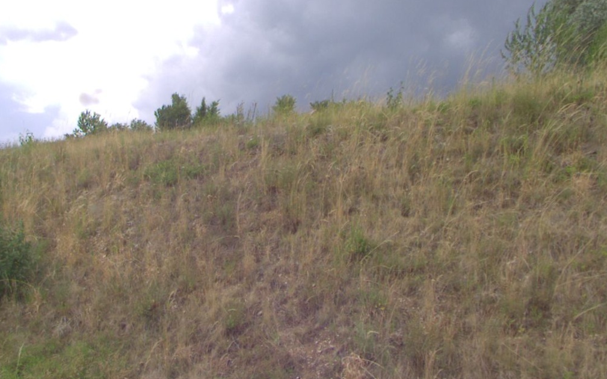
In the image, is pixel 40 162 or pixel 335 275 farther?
pixel 40 162

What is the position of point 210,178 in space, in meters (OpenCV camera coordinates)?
(-1.47, -0.16, 9.26)

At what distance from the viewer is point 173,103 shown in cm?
5453

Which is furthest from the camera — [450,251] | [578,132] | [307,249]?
[578,132]

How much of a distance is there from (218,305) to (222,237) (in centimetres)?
142

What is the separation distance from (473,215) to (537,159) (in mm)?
1036

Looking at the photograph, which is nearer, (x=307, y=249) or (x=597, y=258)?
(x=597, y=258)

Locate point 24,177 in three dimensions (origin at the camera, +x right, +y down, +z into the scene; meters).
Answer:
(-5.96, -0.25, 12.05)

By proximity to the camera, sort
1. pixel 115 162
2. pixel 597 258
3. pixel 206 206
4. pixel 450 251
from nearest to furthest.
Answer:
pixel 597 258 → pixel 450 251 → pixel 206 206 → pixel 115 162

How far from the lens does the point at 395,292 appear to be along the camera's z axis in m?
6.36

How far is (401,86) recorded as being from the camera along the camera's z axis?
1183 centimetres

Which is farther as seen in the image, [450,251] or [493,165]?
[493,165]

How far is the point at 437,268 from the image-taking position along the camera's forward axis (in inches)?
252

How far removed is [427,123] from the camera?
871 cm

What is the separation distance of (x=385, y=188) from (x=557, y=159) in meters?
2.05

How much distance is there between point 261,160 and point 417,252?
3.66 metres

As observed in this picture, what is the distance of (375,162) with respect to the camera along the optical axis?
851 cm

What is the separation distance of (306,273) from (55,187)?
263 inches

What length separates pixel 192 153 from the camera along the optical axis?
10712 mm

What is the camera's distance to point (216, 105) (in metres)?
53.7

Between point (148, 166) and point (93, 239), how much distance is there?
6.78 feet

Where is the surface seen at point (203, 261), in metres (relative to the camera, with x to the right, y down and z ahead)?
(-1.32, 0.91, 7.64)

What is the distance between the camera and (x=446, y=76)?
9.47 metres
